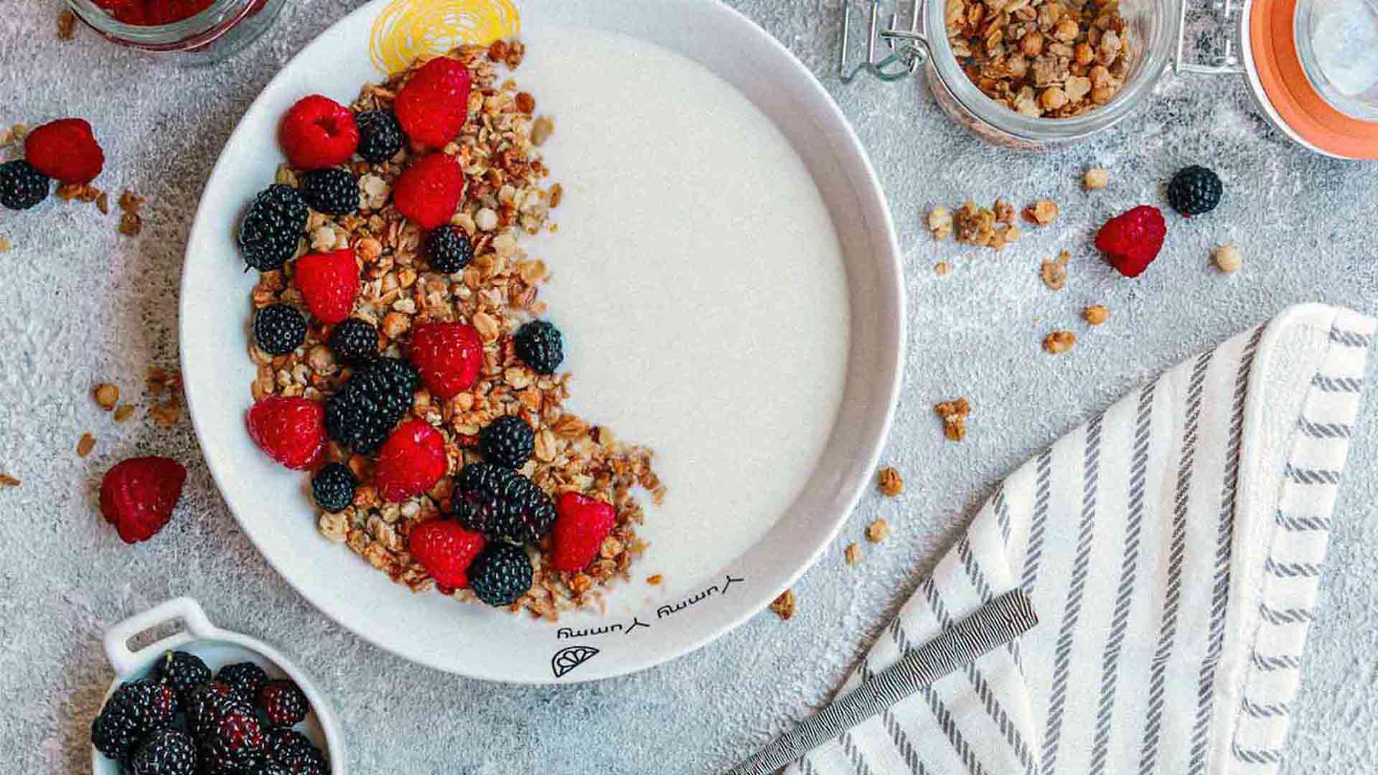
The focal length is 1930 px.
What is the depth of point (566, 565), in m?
0.534
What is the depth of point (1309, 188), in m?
0.571
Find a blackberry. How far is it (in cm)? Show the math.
Pixel: (502, 504)
Edge pixels: (455, 483), (552, 524)
Size in pixels = sqrt((552 - 455)**2 + (524 - 483)**2) = 105 px
Real size ~ 2.9 cm
Depth = focal length * real size / size in pixels = 1930 * 2.9 / 105 = 53.3 cm
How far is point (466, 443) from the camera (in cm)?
53.6
